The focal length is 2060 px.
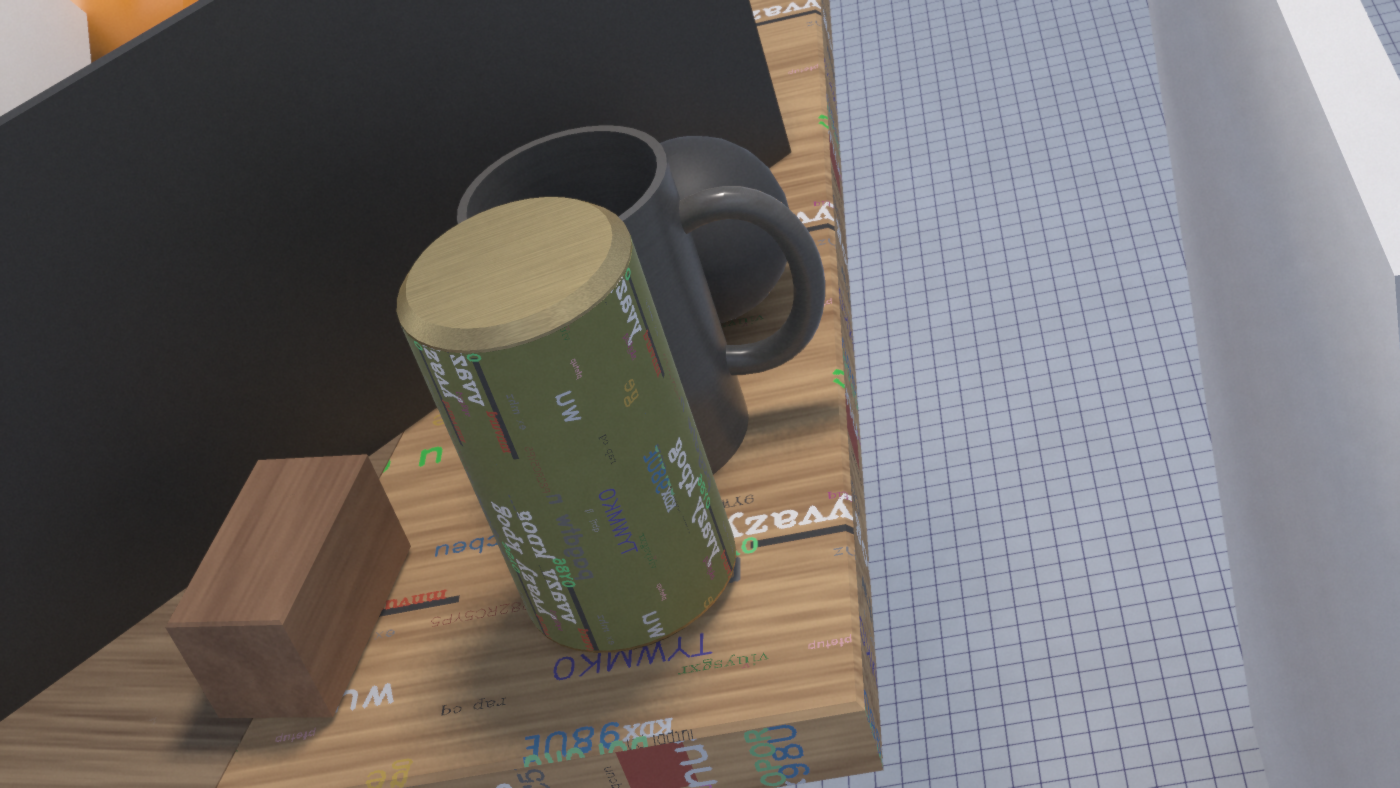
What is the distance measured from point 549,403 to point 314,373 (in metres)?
0.17

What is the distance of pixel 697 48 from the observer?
740 mm

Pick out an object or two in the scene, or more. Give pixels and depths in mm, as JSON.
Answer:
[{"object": "block", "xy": [291, 588], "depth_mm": 596}]

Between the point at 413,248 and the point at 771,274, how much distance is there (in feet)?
0.40

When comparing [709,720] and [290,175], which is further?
[290,175]

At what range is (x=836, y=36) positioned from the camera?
2.17m

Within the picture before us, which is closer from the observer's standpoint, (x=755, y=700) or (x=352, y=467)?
(x=755, y=700)

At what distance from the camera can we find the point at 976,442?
1613 mm

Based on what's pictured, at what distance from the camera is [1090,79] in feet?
6.48

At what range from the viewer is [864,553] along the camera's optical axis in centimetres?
63.6

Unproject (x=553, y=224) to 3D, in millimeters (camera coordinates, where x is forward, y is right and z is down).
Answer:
(559, -40, -46)

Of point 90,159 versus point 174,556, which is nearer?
point 90,159

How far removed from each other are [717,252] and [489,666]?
6.18 inches

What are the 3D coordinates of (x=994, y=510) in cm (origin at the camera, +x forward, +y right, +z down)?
(154.8, 22.1, 8.8)

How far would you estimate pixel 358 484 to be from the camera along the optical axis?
0.63 metres

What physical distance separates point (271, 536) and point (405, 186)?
0.13 meters

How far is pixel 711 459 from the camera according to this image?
0.65 meters

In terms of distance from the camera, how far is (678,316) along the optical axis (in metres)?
0.62
